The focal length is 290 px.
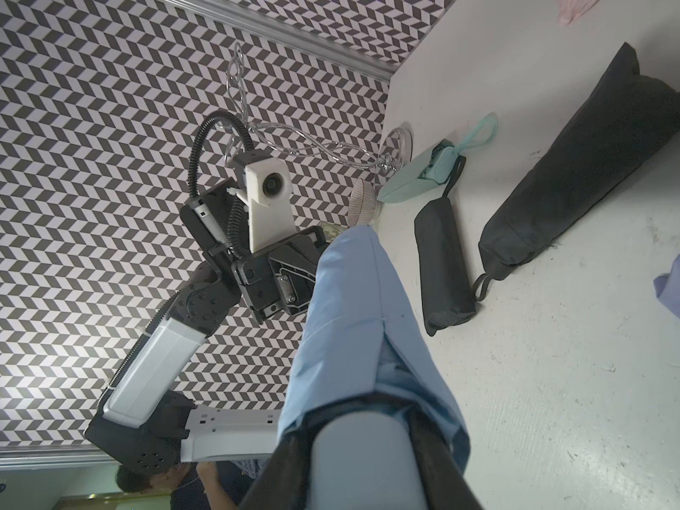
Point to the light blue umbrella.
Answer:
(362,472)

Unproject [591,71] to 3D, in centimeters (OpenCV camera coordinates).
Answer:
(22.5, -15.4, 26.5)

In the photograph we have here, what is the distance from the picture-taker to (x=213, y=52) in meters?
0.647

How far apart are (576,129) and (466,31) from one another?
0.319 m

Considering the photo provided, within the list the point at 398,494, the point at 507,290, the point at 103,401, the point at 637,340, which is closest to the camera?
the point at 398,494

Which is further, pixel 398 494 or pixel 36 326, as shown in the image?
pixel 36 326

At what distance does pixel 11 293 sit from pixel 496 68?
985 mm

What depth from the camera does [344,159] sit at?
0.758 metres

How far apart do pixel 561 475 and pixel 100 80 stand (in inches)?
36.40

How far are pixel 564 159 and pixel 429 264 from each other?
19.4cm

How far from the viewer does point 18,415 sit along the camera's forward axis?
63.4 centimetres

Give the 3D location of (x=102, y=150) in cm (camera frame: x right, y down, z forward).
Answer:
(-51.6, -21.1, 61.2)

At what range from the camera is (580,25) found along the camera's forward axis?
28.1 centimetres

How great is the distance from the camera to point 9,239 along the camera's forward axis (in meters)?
0.585

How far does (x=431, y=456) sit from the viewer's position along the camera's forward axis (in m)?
0.068

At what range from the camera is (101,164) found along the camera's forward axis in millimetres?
615

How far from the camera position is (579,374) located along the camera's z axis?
229mm

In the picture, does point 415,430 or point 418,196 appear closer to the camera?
point 415,430
